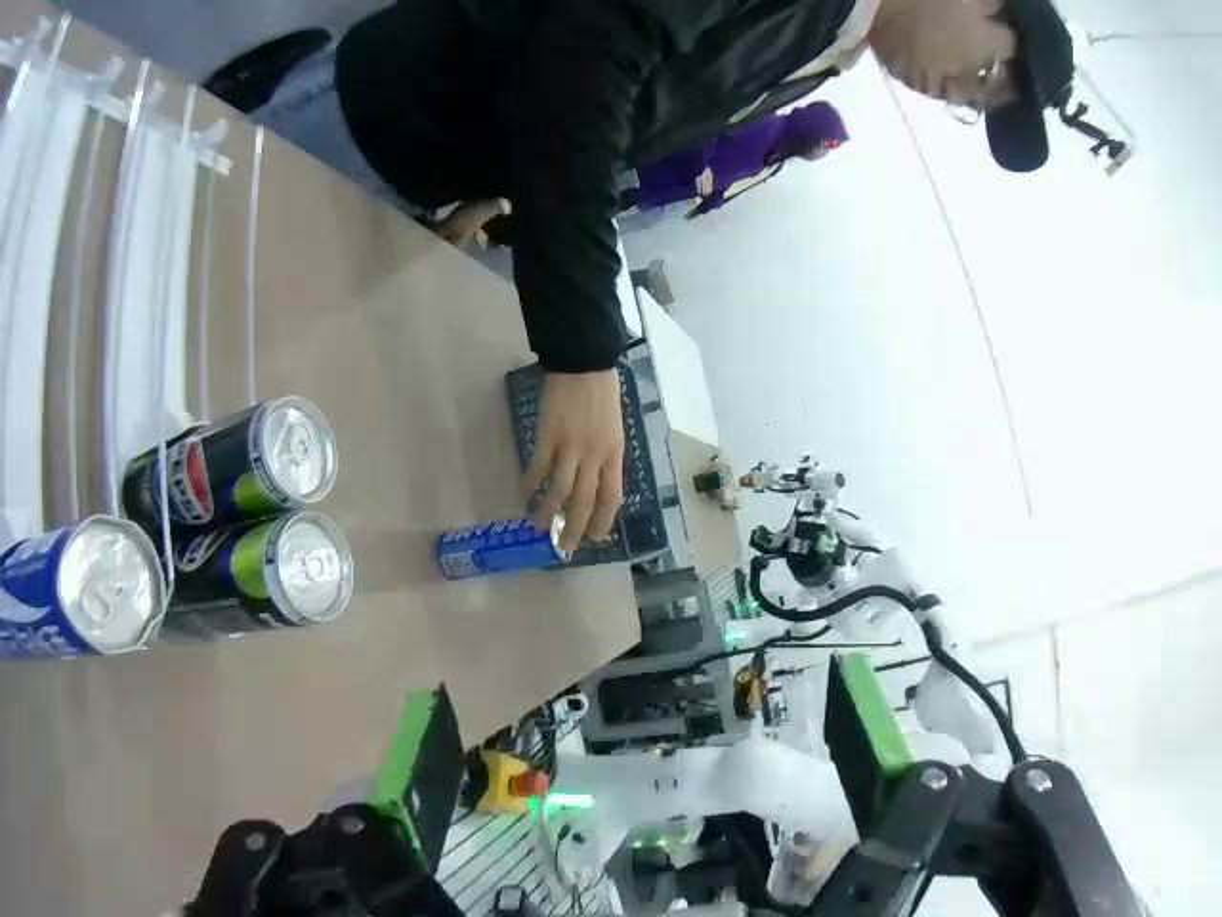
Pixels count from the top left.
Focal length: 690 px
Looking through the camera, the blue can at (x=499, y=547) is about 65.7 cm away.
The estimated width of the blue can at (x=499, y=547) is 5.1 cm.
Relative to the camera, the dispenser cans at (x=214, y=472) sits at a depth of 30.8 cm.
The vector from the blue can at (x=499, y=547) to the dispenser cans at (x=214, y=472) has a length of 36.8 cm.
